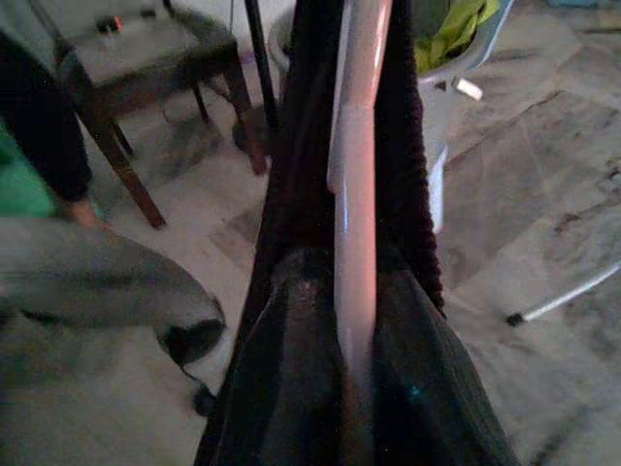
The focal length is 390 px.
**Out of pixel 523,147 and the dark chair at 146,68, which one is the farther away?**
pixel 523,147

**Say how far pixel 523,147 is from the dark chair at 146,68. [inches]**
41.6 in

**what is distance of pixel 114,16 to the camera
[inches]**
41.3 in

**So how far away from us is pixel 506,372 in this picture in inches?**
31.6 in

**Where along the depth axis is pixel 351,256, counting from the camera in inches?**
2.5 in

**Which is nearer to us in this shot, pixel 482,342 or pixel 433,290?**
pixel 433,290

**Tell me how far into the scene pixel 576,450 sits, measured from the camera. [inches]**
27.9 in

